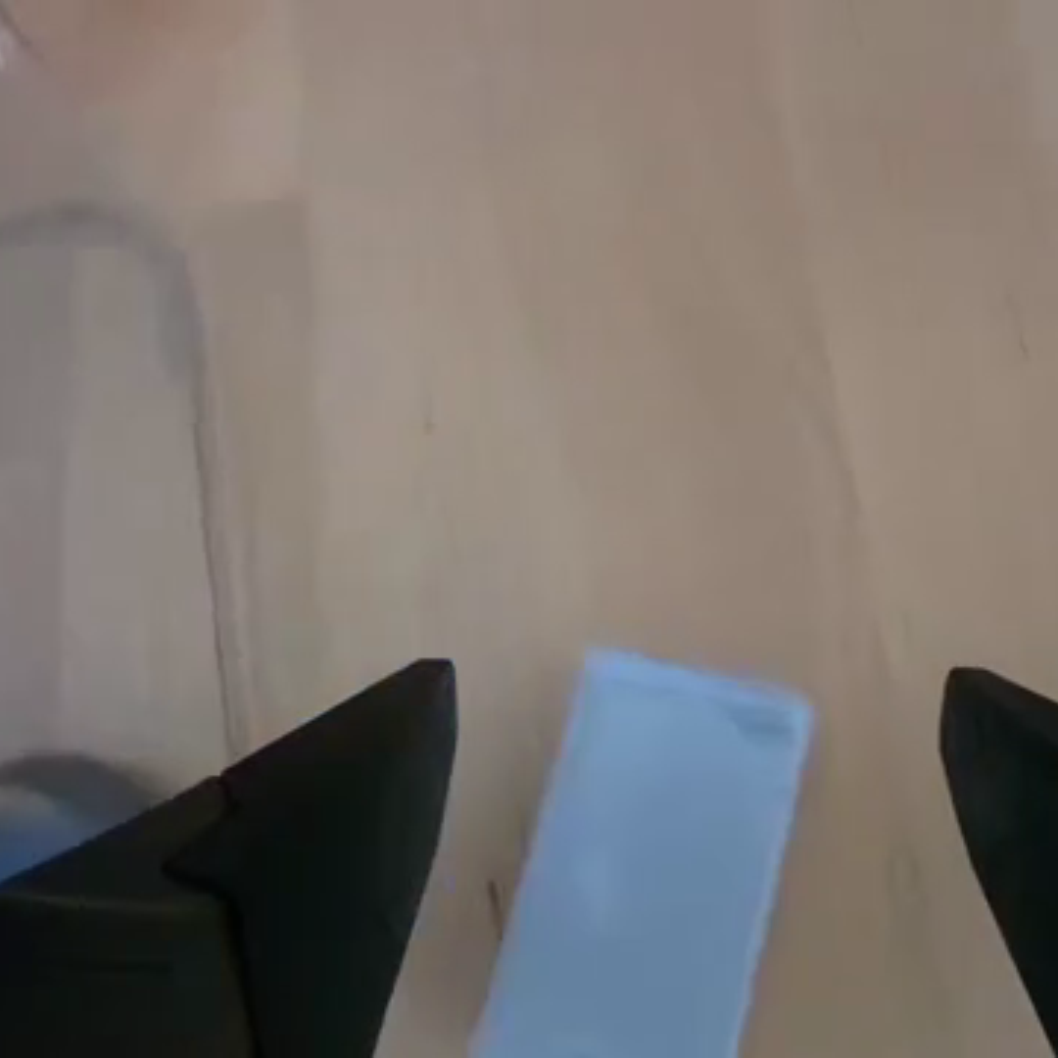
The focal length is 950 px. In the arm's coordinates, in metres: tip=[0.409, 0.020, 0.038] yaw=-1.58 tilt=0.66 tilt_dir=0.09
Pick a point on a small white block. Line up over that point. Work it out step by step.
Small white block: pixel (656, 839)
Where the gripper would land: (692, 730)
Error right in the picture ≈ -0.006 m
Error up in the picture ≈ -0.015 m
Picture right, in the arm's axes = (cos(yaw), sin(yaw)) = (cos(-1.58), sin(-1.58)) = (-0.009, -1.000)
Picture up, in the arm's axes = (-sin(yaw), cos(yaw)) = (1.000, -0.009)
Move = error right × picture right + error up × picture up = -0.006 × (-0.009, -1.000) + (-0.015) × (1.000, -0.009) = (-0.015, 0.006) m
Goal = tip + move = (0.409, 0.020) + (-0.015, 0.006) = (0.394, 0.026) m
Distance to move = √((-0.015)² + 0.006²) = 0.016 m
Already lined up (within 0.02 m)? 0.016 < 0.02, so yes
